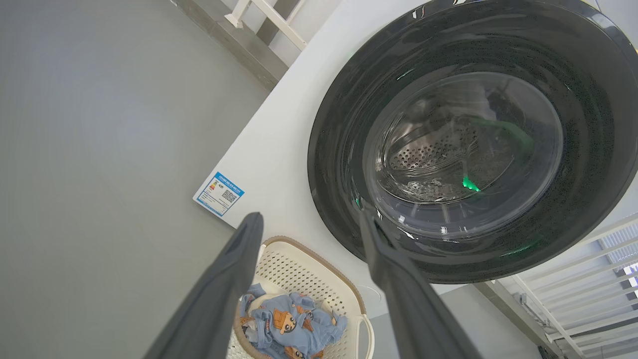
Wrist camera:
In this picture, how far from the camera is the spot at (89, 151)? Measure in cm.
I'd estimate 42.8 cm.
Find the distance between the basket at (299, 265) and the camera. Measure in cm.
Roughly 51.0 cm.
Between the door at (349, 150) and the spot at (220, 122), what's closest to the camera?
the door at (349, 150)
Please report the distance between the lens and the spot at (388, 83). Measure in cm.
The camera is 31.2 cm from the spot at (388, 83).
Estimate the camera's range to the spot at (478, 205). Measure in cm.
Looks like 44.8 cm.
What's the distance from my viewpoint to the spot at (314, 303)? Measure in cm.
Estimated at 52.4 cm.
